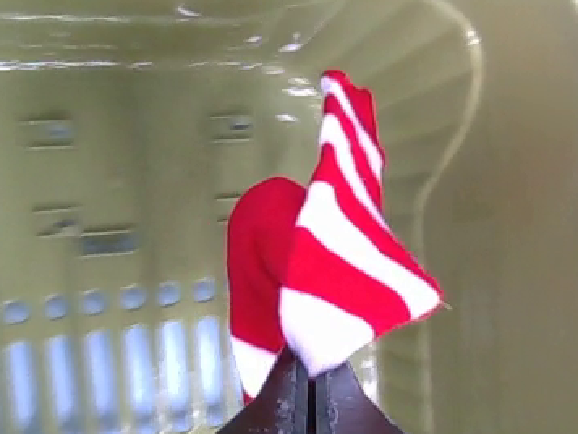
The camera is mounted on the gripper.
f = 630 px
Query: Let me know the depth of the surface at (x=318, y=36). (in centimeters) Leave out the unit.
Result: 27.8
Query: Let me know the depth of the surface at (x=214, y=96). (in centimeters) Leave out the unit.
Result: 29.2
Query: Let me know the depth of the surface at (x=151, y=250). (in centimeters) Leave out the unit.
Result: 28.4
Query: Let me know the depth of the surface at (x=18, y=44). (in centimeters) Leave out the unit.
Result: 26.3
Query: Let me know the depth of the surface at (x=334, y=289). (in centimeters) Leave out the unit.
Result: 12.9
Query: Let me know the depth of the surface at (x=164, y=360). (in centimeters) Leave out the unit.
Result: 28.3
